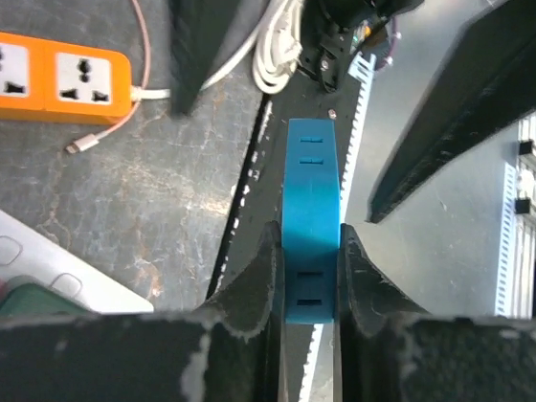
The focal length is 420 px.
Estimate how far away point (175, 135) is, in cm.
35.4
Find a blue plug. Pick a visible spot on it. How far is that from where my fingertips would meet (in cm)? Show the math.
Where the fingertips would meet: pixel (313, 230), depth ≈ 14.9 cm
Blue plug: pixel (310, 172), depth ≈ 12.7 cm
Ahead = object depth − fingertip depth = 12.7 − 14.9 = -2.2 cm
Right of the fingertips ≈ -0.1 cm
Down from the fingertips ≈ -2.0 cm
Straight-line distance = √(ahead² + right² + down²) = √((-2.2)² + (-0.1)² + (-2.0)²) = 3.0 cm
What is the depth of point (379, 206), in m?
0.137
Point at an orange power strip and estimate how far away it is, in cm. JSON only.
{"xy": [21, 81], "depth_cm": 26.2}
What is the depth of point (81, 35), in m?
0.317
